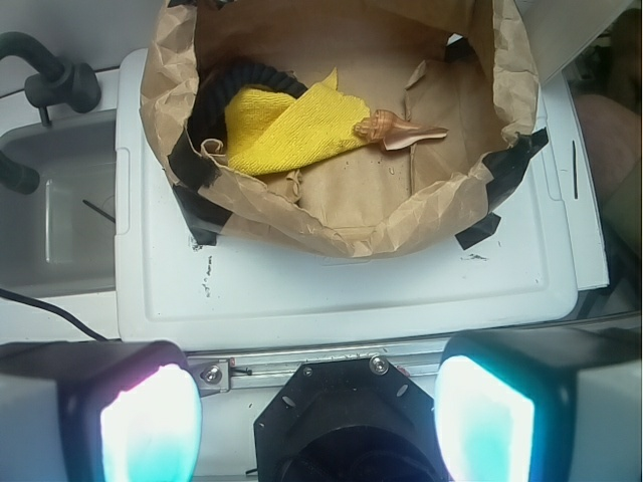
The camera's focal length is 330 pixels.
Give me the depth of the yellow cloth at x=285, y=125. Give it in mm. Maybe 288 mm.
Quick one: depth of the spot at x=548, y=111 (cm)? Estimated at 30.6 cm.
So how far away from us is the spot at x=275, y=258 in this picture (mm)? The depth is 297 mm.
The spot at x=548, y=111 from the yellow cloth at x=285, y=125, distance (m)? It's about 0.258 m.
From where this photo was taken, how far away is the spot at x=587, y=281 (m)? Its depth is about 0.292 m.
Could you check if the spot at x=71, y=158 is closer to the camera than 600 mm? Yes
